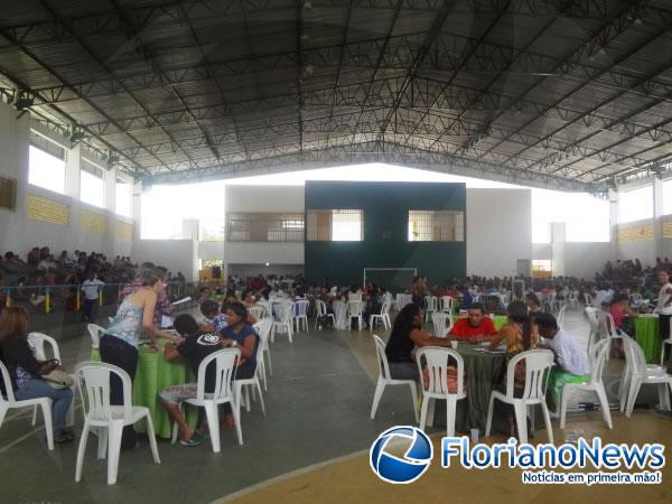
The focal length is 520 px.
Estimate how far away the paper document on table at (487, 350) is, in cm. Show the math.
Edge pixels: (473, 350), (505, 350)
Physical size ≈ 24.9 cm
Apparent size = 505 − 473 = 32 px
Distance from the camera = focal length × physical size ÷ apparent size = 520 × 24.9 ÷ 32 = 404.6 cm
